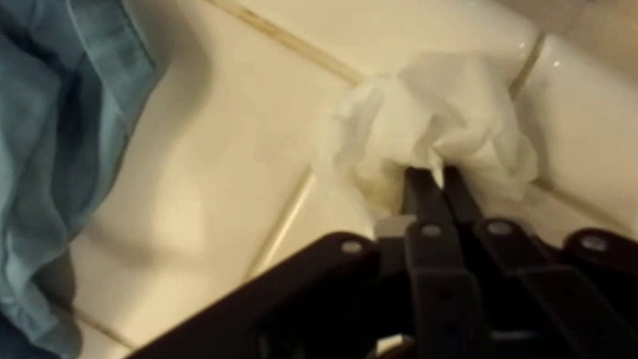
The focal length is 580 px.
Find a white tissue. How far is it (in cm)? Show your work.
Location: (428, 118)
Endpoints: (317, 149), (517, 120)
Apparent span = sqrt((517 - 317)^2 + (149 - 120)^2) = 202 px
Actual span: about 5.6 cm
Depth = focal length * actual span / apparent span = 580 * 5.6 / 202 = 16.1 cm
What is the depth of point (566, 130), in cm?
17.4
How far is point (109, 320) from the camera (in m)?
0.192
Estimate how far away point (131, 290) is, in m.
0.191
